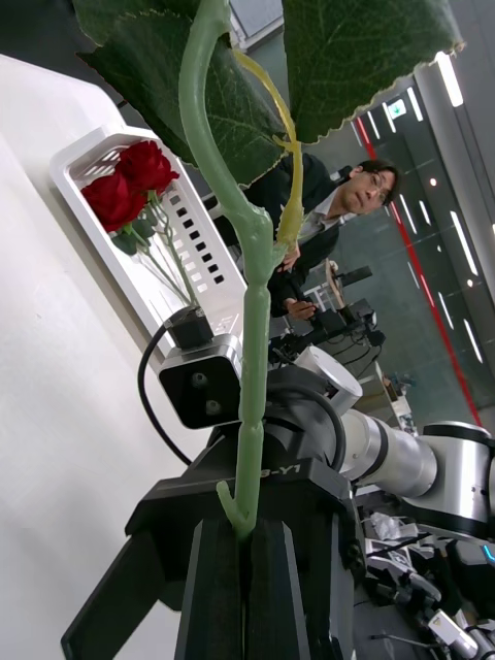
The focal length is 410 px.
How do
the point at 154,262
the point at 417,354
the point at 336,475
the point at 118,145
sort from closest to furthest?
1. the point at 336,475
2. the point at 118,145
3. the point at 154,262
4. the point at 417,354

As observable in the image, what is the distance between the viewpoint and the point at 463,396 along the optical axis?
5.357 metres

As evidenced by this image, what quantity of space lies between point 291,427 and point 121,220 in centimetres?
45.1

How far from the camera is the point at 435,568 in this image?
68.07 inches

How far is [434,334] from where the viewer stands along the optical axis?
5.171 meters

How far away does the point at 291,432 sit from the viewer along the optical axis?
24.8cm

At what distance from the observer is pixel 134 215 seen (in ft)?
1.960

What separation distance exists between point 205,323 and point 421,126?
17.180 feet

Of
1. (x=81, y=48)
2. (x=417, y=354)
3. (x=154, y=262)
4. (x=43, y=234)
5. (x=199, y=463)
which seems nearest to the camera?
(x=199, y=463)

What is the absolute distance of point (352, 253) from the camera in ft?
16.570

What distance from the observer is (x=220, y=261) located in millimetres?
807

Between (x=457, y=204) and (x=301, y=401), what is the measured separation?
5202mm

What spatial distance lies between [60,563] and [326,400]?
10.93 inches

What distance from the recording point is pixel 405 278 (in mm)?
5029

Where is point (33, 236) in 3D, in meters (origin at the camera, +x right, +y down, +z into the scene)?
(-0.258, -0.114, 0.489)

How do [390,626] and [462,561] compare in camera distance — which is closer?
[462,561]

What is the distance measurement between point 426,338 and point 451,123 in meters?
2.515

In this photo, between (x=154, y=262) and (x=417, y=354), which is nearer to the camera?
(x=154, y=262)

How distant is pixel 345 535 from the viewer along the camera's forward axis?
184 millimetres

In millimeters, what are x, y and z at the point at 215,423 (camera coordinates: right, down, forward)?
(-16, 50, 217)

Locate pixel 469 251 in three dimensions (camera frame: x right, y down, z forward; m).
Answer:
(2.670, -0.945, 4.780)

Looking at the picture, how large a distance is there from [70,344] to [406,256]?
506.5 centimetres

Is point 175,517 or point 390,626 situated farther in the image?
point 390,626
